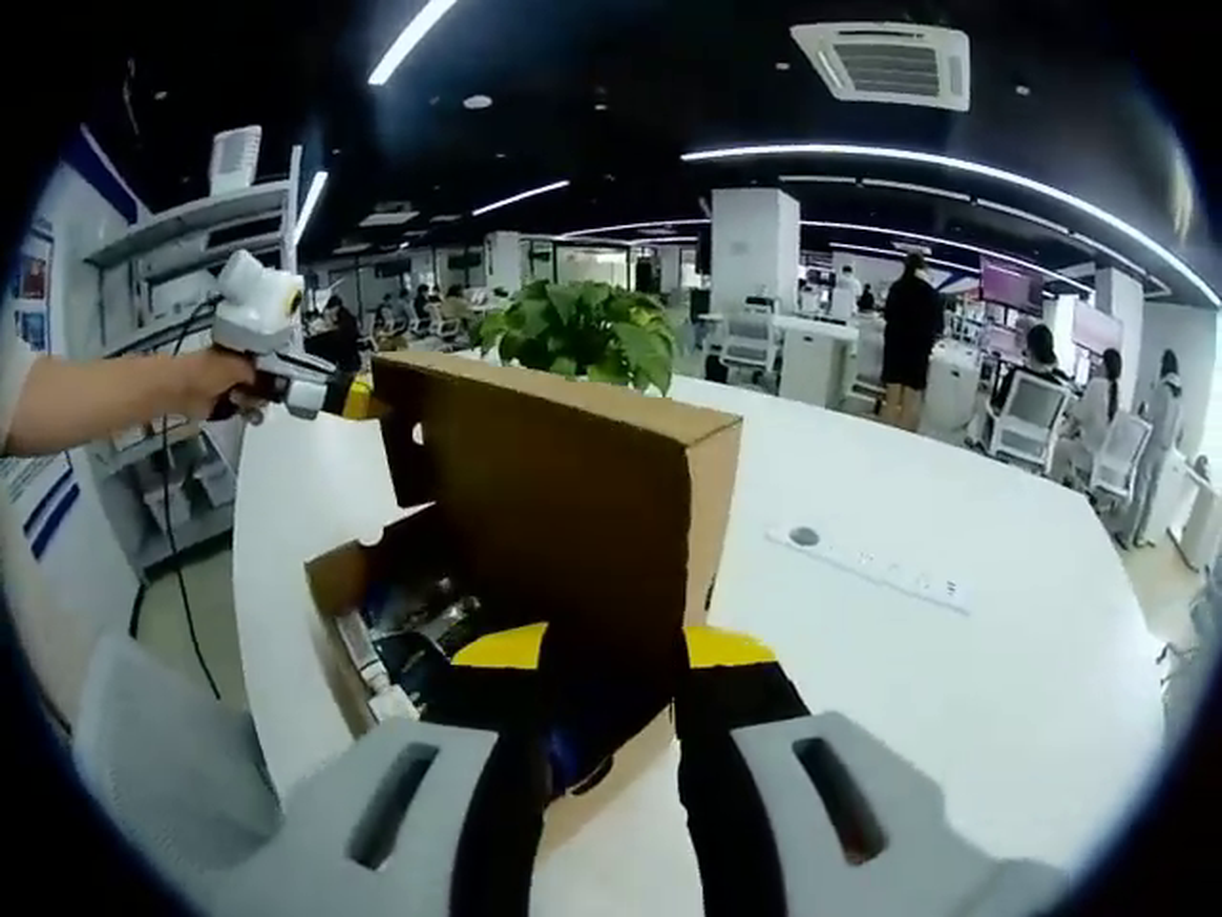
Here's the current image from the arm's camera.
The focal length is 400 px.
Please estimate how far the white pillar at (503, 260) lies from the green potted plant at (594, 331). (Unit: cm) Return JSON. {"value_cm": 629.0}
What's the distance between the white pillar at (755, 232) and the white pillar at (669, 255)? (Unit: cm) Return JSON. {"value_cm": 147.1}
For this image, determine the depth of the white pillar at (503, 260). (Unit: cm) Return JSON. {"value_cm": 591.0}
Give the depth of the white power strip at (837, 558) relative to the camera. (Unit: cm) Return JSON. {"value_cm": 41.2}
